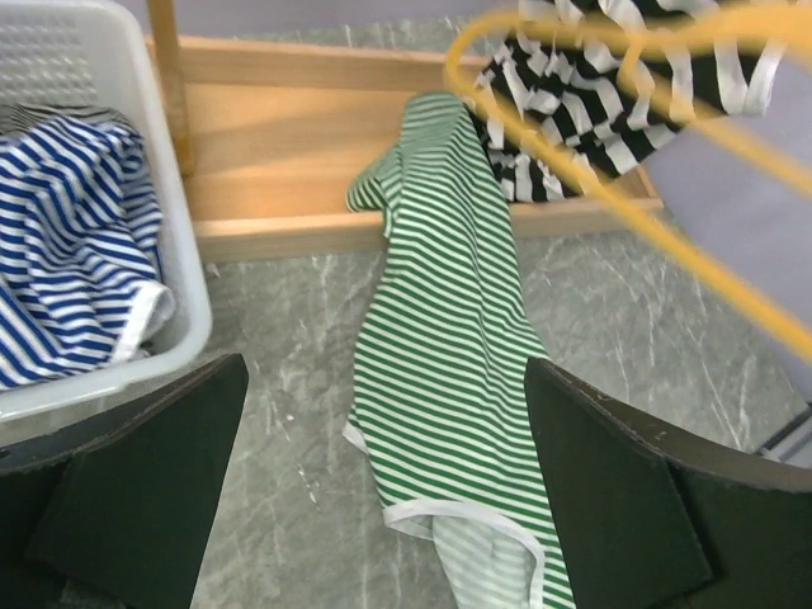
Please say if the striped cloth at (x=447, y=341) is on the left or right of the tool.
right

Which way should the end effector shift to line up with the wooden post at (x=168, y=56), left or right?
left

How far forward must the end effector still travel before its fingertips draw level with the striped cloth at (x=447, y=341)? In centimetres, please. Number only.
18.5

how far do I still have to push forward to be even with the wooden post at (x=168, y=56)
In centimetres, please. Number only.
29.0

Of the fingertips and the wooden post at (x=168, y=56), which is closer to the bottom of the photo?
the fingertips

